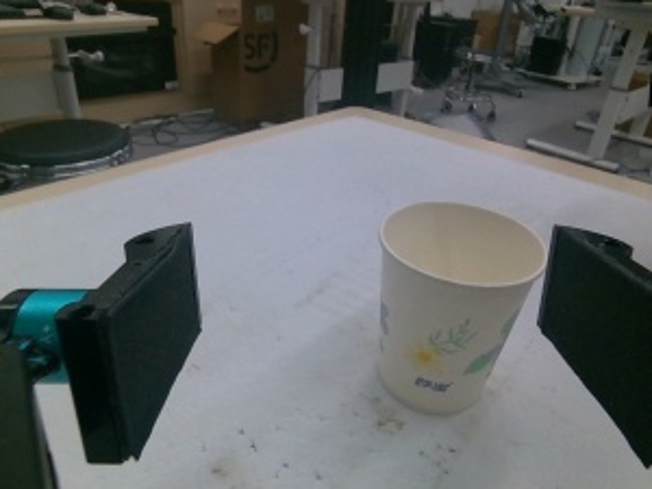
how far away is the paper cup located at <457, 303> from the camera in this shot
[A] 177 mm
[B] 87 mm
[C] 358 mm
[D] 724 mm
[A]
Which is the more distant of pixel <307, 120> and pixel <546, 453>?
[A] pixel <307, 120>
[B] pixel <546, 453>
[A]
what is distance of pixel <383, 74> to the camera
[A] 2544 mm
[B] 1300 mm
[A]
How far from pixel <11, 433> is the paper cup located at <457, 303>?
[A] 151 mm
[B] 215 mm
[A]
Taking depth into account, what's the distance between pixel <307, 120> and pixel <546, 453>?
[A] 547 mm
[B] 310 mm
[A]
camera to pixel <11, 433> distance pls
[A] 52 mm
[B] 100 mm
[A]
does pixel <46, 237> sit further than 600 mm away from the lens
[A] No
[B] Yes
[A]
